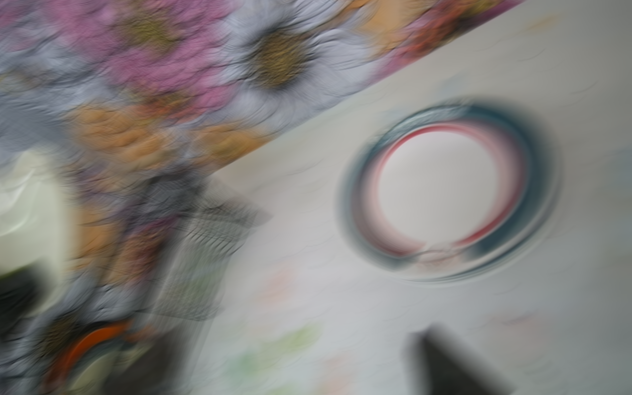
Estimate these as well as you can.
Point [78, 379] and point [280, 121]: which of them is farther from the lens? point [280, 121]
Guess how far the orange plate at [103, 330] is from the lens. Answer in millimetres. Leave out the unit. 432
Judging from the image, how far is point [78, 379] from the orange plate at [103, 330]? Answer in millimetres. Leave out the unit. 105
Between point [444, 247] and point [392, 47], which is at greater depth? point [392, 47]
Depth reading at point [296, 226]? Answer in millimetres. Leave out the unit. 404
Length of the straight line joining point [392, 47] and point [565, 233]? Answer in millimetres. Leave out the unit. 329
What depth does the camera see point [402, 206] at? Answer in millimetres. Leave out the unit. 276
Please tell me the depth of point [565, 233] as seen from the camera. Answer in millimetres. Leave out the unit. 212
